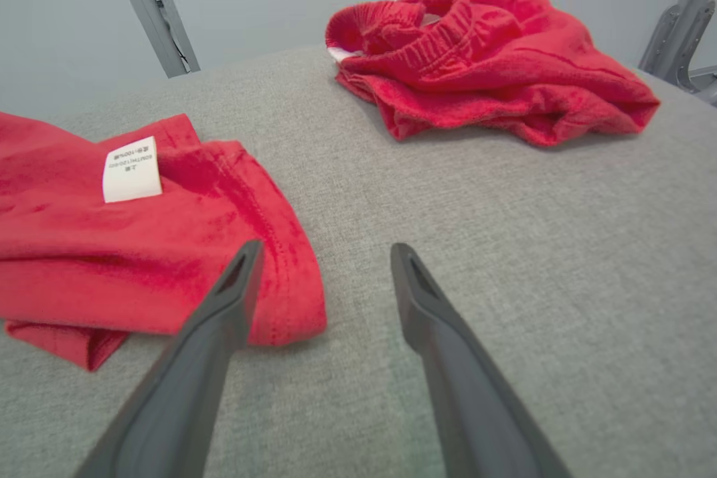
Judging by the image, how wide do you think the label @ <131, 171> is?

27 mm

How far into the scene is the label @ <131, 171>, counting from the camera?

153 mm

